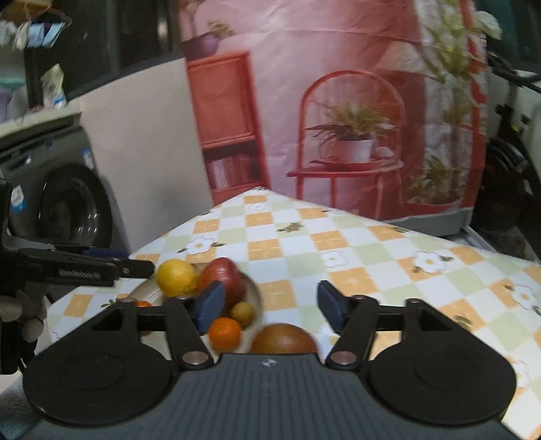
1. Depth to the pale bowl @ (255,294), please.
11.4 in.
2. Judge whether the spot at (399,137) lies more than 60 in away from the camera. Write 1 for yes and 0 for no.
0
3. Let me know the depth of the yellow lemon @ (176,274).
11.6 in.
